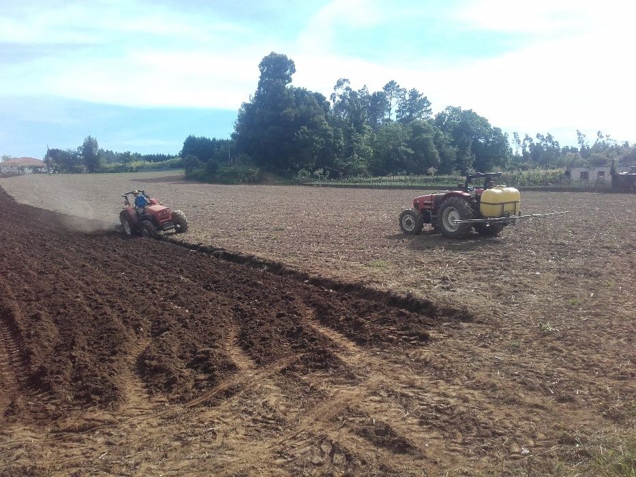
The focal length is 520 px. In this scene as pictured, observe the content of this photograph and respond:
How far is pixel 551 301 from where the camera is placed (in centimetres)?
757

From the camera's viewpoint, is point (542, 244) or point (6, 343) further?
point (542, 244)

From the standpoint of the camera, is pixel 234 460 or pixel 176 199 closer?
pixel 234 460

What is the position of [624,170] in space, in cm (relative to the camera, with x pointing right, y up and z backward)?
(2759, 618, -4709)

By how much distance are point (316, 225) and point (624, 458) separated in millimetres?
14346

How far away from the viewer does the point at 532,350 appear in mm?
5875

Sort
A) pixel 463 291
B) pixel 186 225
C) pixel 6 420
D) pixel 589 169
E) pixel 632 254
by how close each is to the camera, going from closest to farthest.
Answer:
pixel 6 420 < pixel 463 291 < pixel 632 254 < pixel 186 225 < pixel 589 169

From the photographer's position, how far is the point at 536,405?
472 cm

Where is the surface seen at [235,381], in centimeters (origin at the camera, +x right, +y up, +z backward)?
(-89, -154, -563)

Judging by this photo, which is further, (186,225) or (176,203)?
(176,203)

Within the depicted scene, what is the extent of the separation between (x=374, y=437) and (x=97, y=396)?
2.91 meters

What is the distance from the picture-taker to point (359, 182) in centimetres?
5891

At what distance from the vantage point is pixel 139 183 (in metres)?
55.2

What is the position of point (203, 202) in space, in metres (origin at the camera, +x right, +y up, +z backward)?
(-6.80, 2.16, -31.00)

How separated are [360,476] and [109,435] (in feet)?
7.66

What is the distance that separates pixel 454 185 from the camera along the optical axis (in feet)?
151

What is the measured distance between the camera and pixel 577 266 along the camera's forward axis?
32.0 feet

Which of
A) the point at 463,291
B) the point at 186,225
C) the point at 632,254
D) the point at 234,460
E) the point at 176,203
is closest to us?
the point at 234,460

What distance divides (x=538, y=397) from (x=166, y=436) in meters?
3.40

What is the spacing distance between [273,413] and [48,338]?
151 inches

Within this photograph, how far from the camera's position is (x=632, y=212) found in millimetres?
19188

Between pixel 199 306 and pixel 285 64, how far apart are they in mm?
68375

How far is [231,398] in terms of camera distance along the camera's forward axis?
207 inches
